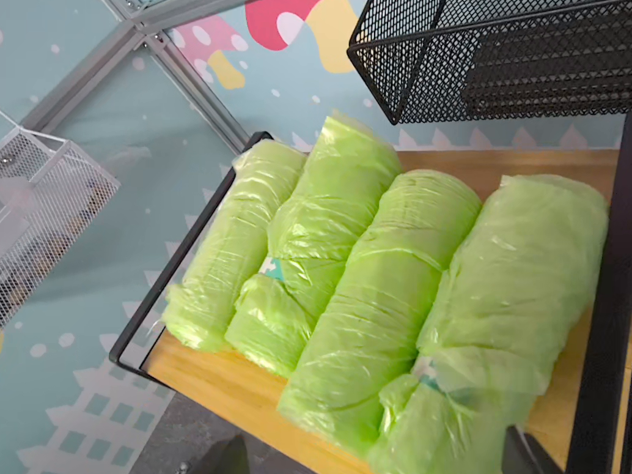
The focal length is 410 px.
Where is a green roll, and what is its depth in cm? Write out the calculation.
Pixel: (359, 352)
Opposite edges: (320, 435), (447, 175)
Span in pixels = √((447 - 320)² + (435 - 175)²) = 289 px
True span ≈ 13.0 cm
Distance from the camera = focal length × true span / span in pixels = 410 × 13.0 / 289 = 18.4 cm
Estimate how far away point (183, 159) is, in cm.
77.9
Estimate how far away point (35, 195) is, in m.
0.48
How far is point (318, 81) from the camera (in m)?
0.64
